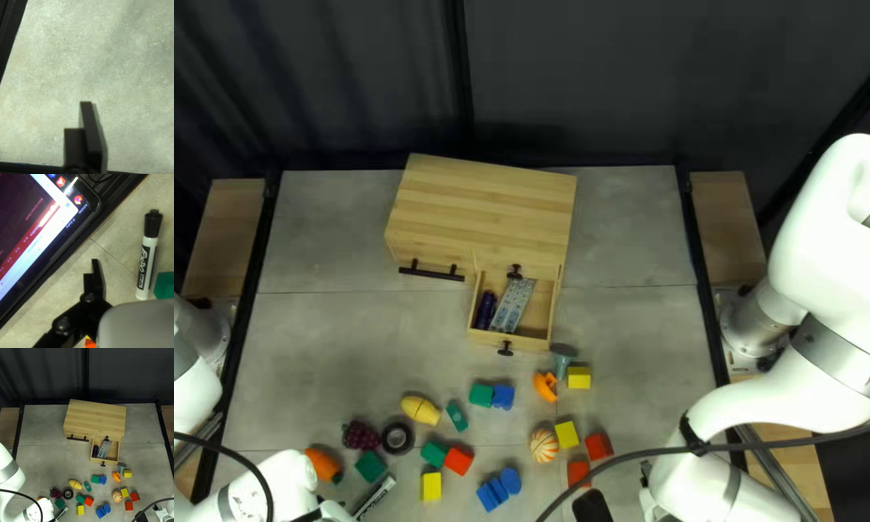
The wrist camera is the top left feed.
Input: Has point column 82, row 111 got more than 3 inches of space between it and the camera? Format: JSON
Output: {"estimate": true}
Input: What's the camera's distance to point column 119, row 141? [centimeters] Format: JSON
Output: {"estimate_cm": 33.1}
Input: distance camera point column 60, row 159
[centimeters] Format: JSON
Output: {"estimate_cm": 32.4}
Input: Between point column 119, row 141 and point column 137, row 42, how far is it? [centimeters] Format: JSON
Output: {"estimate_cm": 11.2}
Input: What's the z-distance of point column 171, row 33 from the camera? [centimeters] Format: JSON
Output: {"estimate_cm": 26.6}
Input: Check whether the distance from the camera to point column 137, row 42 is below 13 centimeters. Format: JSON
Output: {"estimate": false}
